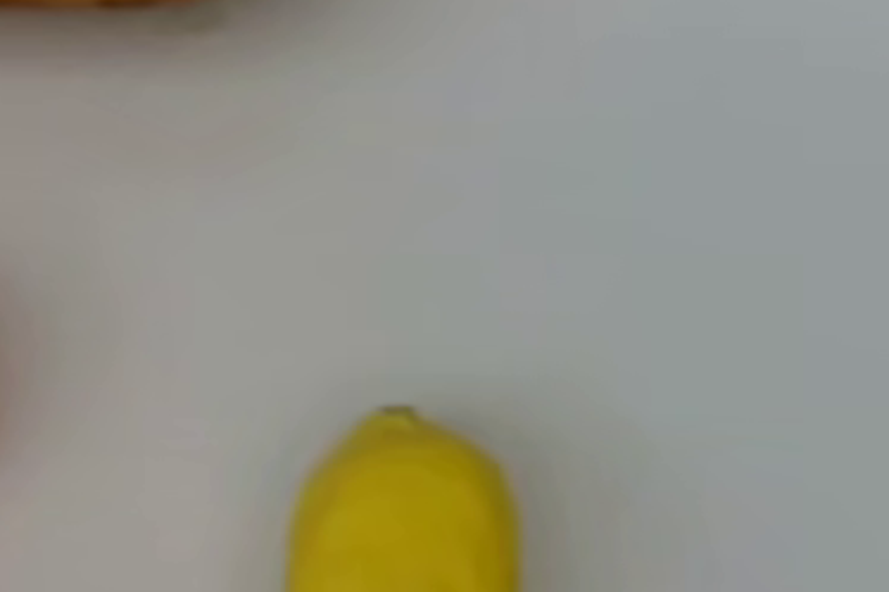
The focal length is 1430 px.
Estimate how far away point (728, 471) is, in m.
0.421
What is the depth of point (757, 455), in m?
0.423
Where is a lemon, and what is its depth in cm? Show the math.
Location: (402, 590)
Edge pixels: (286, 589), (519, 589)
Span in the image = 519 - 286 = 233 px
Physical span ≈ 5.5 cm
Depth = focal length · physical span / span in the image = 1430 · 5.5 / 233 = 33.8 cm
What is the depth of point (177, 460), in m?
0.393
